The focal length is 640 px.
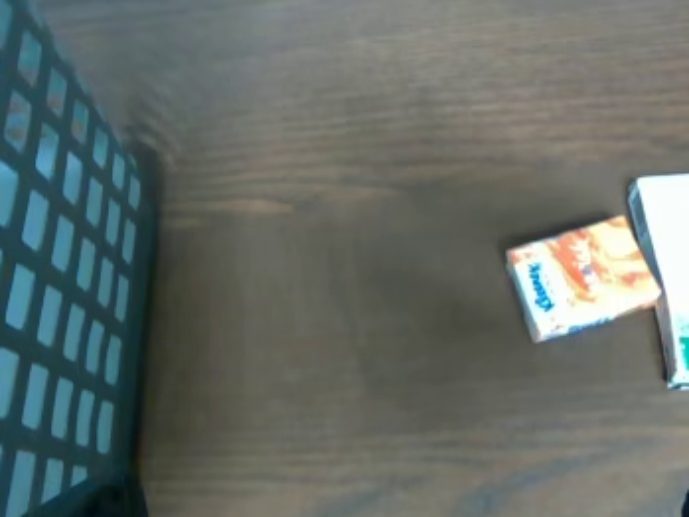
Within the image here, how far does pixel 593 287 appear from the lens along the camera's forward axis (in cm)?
34.4

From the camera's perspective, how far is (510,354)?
0.37 m

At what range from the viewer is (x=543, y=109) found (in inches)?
16.98

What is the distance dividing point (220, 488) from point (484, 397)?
16.0 centimetres

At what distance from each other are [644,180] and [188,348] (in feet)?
0.98

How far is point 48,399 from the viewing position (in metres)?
0.30

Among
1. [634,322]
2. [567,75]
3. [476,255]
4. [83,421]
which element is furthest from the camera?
[567,75]

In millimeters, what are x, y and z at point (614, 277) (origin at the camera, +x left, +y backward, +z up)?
(-151, -344, -10)

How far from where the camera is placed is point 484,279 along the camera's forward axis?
39.0cm

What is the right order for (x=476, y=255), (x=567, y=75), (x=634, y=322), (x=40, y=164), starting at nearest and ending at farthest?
(x=40, y=164) → (x=634, y=322) → (x=476, y=255) → (x=567, y=75)

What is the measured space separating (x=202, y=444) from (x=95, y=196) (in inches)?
6.06

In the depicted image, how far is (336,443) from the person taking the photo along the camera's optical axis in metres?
0.37

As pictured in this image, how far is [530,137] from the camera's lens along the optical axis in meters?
0.42

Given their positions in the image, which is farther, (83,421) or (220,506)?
(220,506)

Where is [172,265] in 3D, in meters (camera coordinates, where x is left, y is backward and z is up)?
(0.113, -0.444, -0.005)

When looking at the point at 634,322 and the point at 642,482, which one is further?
the point at 634,322

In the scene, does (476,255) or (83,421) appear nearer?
(83,421)

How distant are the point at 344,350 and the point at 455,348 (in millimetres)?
67

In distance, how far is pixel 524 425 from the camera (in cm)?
34.9

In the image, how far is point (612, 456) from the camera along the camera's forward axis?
0.33 m

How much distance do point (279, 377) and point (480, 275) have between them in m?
0.14

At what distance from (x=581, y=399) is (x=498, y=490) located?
6.9cm

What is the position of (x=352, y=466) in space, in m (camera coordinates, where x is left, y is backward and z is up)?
(-0.005, -0.361, -0.118)
